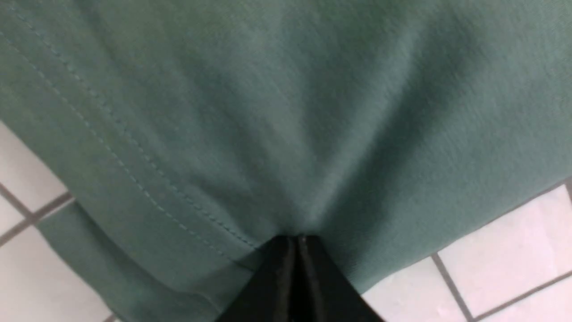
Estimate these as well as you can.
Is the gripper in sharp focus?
No, the dark gripper at the bottom edge looks blurry.
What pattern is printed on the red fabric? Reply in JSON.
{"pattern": null, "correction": "The fabric is plain green, not red, and has no printed pattern."}
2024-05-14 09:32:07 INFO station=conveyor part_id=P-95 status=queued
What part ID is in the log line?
The part ID is P-95.
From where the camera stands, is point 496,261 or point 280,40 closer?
Point 280,40
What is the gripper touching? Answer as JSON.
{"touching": "fabric"}
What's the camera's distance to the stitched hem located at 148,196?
Around 4.3 in
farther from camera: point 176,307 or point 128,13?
Point 176,307
